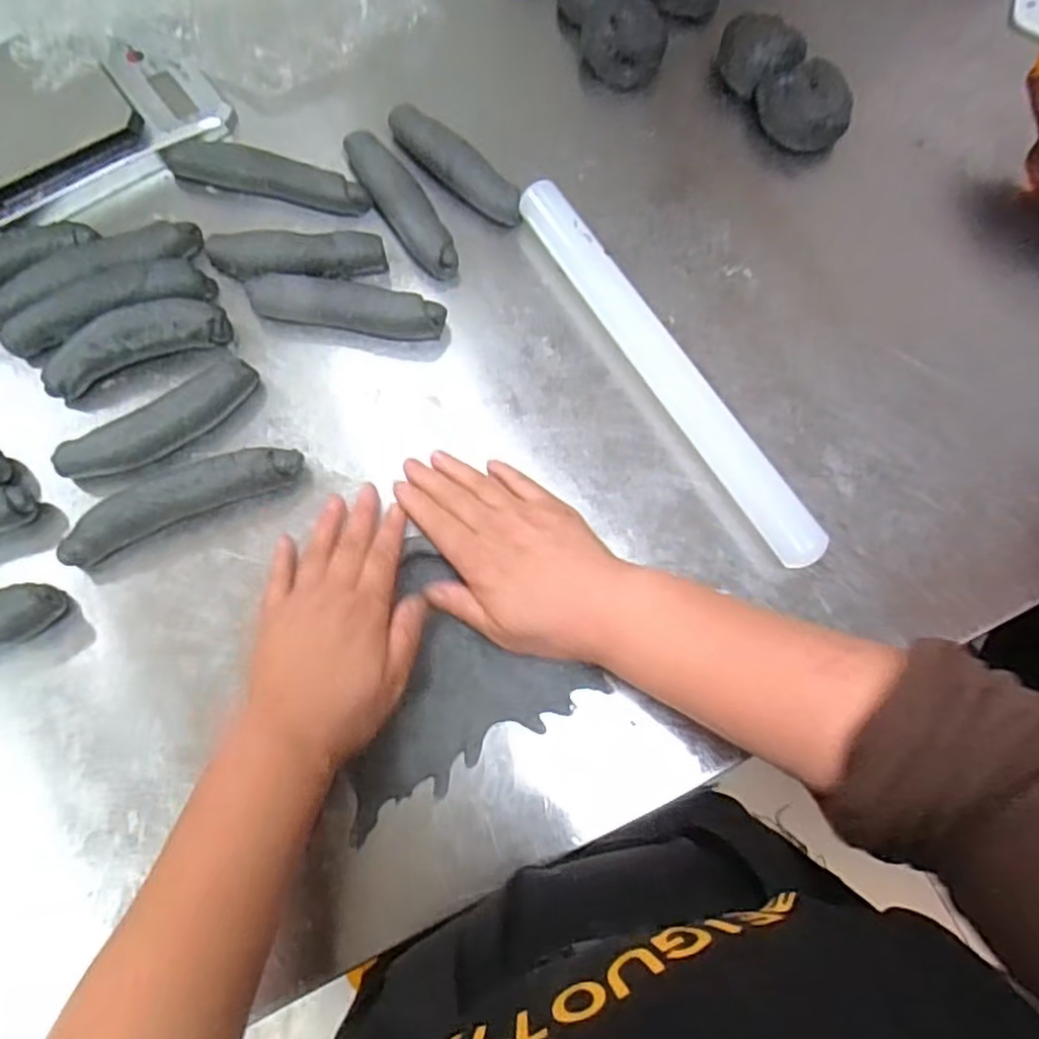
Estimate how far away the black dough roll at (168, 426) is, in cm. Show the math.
Opposite edges: (63, 476), (257, 372)
Physical span ~ 13.9 cm
Span in pixels = sqrt((257 - 63)**2 + (476 - 372)**2) = 220 px
Focal length ~ 720 px
Depth = focal length * physical span / span in pixels = 720 * 13.9 / 220 = 45.5 cm
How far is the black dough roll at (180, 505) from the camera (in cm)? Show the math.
Opposite edges: (57, 552), (298, 450)
Physical span ~ 16.0 cm
Span in pixels = sqrt((298 - 57)**2 + (552 - 450)**2) = 262 px
Depth = focal length * physical span / span in pixels = 720 * 16.0 / 262 = 44.0 cm
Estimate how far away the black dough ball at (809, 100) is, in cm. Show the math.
Opposite edges: (754, 104), (853, 104)
Physical span ~ 7.6 cm
Span in pixels = 853 - 754 = 99 px
Depth = focal length * physical span / span in pixels = 720 * 7.6 / 99 = 55.3 cm
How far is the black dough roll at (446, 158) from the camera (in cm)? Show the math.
Opposite edges: (390, 111), (520, 219)
Physical span ~ 12.5 cm
Span in pixels = sqrt((520 - 390)**2 + (219 - 111)**2) = 169 px
Depth = focal length * physical span / span in pixels = 720 * 12.5 / 169 = 53.3 cm
